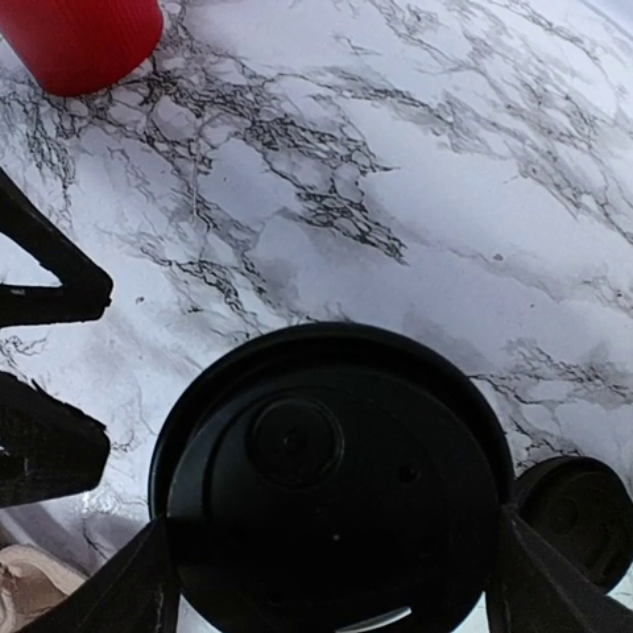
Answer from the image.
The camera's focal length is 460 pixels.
Question: Please report the left/right offset of the red cup at pixel (79, 46) from the gripper. In millimetres, please. Roughly is fine.
Answer: It comes to 152 mm to the left.

Question: Along the gripper's pointing direction, would the red cup at pixel (79, 46) lie beyond a 150 mm advance?
Answer: Yes

Question: Robot self-check: advance 48 mm in gripper direction; still short of the black lid at pixel (571, 500)?
Answer: Yes

Question: Is the black lid at pixel (571, 500) positioned to the left or right of the gripper in this frame?
Answer: Right, I think.

